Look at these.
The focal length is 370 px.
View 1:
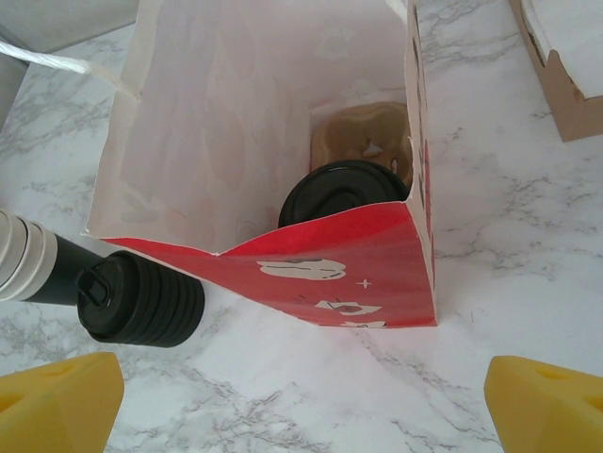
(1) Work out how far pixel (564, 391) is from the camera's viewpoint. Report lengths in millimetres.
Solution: Approximately 71 millimeters.
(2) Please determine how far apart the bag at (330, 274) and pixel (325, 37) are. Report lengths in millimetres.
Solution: Approximately 215 millimeters.
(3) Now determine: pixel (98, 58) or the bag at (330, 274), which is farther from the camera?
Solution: Pixel (98, 58).
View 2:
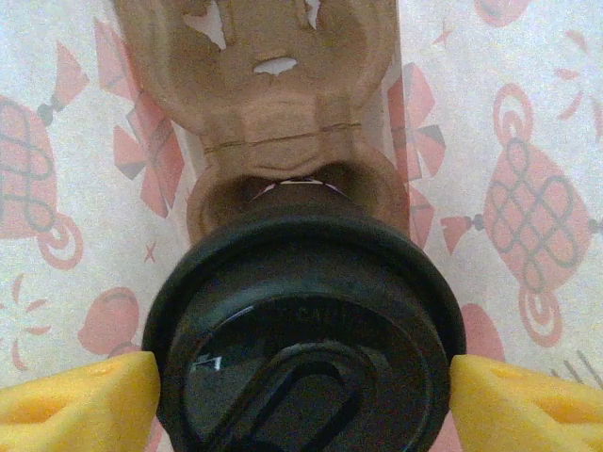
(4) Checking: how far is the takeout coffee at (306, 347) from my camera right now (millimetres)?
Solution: Approximately 77 millimeters.
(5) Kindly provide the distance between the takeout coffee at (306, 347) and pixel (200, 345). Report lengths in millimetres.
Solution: Approximately 22 millimeters.
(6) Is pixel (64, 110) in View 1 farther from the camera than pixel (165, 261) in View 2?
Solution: Yep.
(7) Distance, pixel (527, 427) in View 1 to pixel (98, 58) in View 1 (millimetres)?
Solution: Approximately 836 millimeters.
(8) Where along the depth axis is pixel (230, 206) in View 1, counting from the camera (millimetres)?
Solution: Approximately 223 millimeters.
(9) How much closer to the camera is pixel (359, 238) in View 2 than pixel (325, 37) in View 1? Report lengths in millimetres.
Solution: 208 millimeters.
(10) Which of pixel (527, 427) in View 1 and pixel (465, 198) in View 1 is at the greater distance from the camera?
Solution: Pixel (465, 198) in View 1.
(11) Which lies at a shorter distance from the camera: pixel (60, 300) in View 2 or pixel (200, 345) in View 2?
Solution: Pixel (200, 345) in View 2.
